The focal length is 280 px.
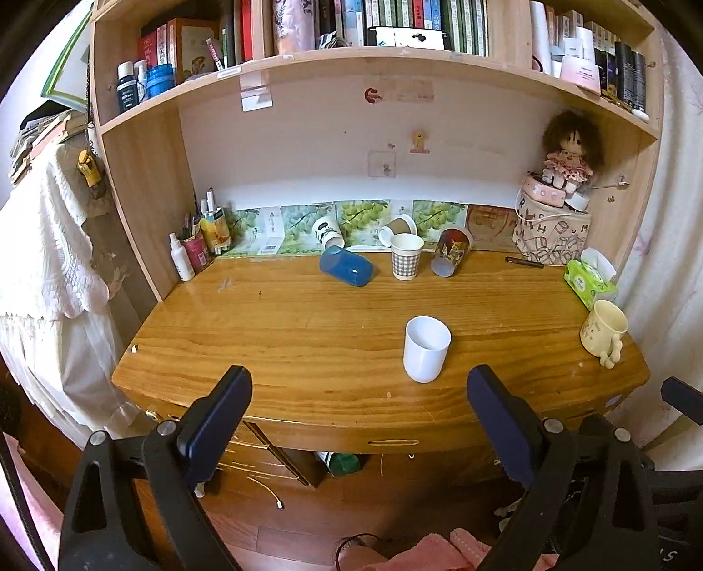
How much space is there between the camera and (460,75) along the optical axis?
48.3 centimetres

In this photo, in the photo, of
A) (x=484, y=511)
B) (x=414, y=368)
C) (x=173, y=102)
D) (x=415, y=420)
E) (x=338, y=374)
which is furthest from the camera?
(x=484, y=511)

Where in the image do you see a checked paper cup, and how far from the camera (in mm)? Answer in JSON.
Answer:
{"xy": [406, 256], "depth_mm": 552}

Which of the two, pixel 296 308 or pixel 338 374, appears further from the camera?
pixel 296 308

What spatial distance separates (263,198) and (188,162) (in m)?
0.26

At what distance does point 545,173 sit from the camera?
54.7cm

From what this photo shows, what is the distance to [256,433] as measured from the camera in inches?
16.68

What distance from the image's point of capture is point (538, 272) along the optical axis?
0.59 metres

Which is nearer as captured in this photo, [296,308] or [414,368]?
[414,368]

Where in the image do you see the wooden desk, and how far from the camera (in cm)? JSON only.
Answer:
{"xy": [311, 332], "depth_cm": 48.9}

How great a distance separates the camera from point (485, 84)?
0.49 metres

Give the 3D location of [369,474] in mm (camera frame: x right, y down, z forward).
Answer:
(63, 690, 853)

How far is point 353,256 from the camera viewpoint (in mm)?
580

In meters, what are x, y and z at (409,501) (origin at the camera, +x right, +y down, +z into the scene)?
(0.200, 0.760, 0.754)

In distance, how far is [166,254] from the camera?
59.0 centimetres

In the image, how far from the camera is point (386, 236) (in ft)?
2.23

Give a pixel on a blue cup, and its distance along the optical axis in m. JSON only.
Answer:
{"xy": [345, 267], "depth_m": 0.568}

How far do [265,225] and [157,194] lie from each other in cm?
32.6

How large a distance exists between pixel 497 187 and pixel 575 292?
1.127 feet

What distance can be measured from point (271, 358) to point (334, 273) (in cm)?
22.5
